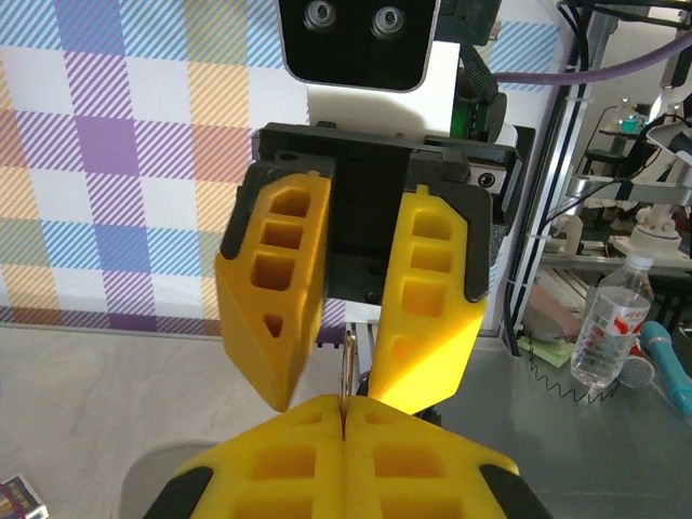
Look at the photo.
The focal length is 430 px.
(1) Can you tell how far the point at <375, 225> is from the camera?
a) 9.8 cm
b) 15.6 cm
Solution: b) 15.6 cm
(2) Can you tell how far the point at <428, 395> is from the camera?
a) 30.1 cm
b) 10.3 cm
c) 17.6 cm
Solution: b) 10.3 cm
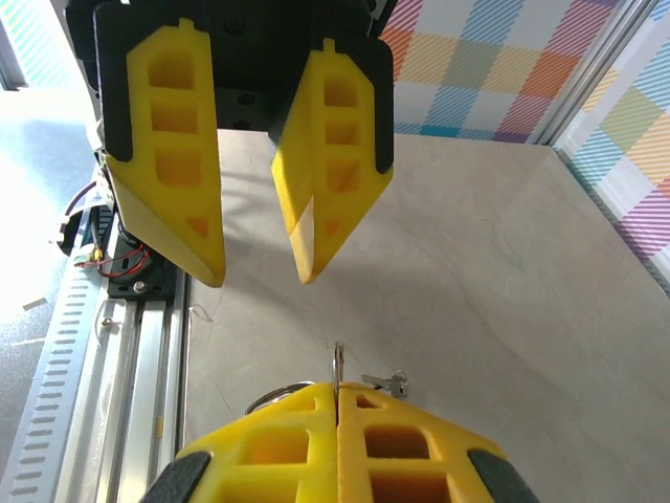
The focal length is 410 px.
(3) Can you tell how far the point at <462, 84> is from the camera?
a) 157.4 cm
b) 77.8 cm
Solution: b) 77.8 cm
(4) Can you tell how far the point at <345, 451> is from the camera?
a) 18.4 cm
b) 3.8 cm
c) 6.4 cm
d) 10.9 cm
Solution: c) 6.4 cm
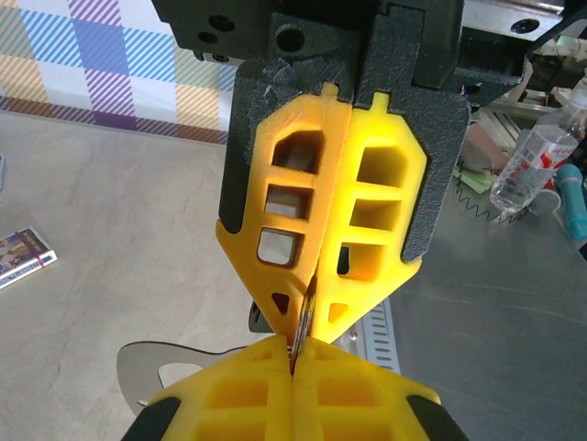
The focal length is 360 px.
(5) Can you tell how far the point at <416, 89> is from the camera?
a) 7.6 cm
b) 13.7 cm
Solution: a) 7.6 cm
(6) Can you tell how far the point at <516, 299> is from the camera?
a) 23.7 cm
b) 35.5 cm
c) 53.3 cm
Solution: c) 53.3 cm
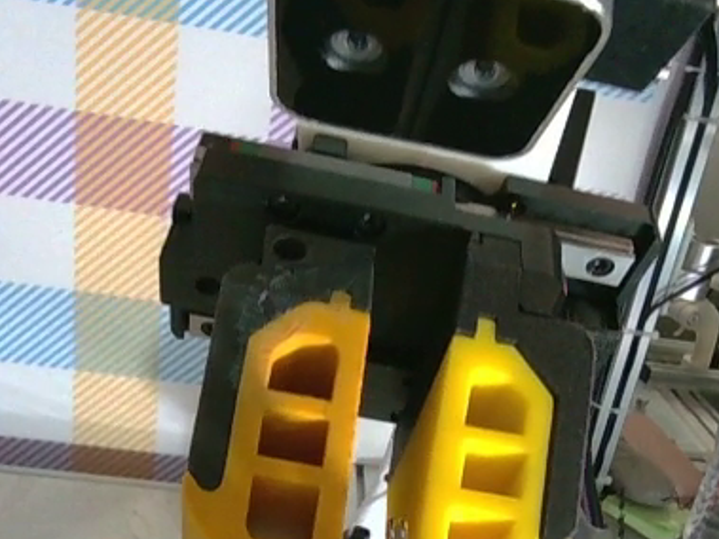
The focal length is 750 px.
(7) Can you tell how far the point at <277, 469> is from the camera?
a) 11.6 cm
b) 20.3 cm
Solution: a) 11.6 cm
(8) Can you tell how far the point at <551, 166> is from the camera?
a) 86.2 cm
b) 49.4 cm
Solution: b) 49.4 cm
